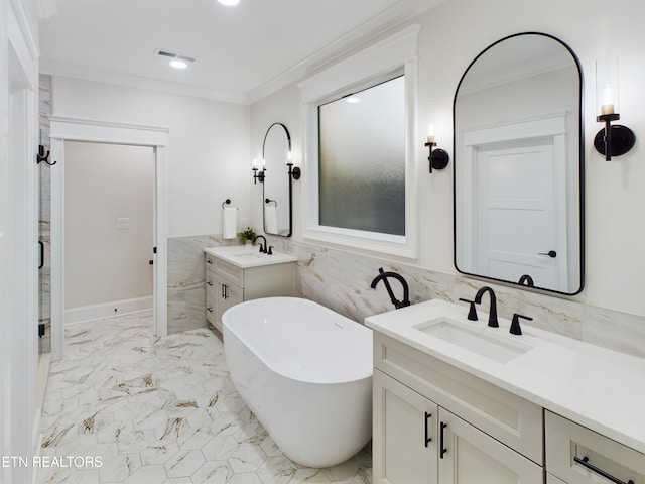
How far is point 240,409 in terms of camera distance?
8.26 feet

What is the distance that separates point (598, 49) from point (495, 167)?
588 mm

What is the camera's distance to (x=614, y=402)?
1.02m

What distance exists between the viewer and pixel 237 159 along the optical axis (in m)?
4.19

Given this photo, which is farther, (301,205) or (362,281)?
(301,205)

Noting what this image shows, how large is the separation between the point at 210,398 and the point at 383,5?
2935 millimetres

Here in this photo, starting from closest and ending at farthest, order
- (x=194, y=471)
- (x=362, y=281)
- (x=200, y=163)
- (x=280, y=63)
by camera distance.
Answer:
(x=194, y=471) < (x=362, y=281) < (x=280, y=63) < (x=200, y=163)

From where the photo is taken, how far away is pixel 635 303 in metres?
1.35

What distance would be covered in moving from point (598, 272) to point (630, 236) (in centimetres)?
18

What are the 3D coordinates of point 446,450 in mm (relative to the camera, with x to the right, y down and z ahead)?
(471, 788, 1345)

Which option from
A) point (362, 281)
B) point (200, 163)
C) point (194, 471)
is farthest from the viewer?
point (200, 163)

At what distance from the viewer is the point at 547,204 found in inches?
62.7

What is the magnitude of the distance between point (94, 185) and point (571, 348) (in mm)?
4932

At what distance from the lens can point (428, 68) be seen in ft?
6.84

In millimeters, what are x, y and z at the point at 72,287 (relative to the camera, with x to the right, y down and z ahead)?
(-3037, 556, 4309)

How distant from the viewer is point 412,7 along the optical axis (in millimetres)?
2113

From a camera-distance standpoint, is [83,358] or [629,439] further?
[83,358]

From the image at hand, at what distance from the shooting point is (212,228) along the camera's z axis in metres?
4.06

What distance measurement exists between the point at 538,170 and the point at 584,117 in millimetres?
261

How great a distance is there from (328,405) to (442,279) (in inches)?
37.1

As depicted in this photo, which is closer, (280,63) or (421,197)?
(421,197)

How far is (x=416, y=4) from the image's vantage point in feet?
6.84

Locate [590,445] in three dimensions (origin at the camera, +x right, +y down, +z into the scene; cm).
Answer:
(73, 55, 96)
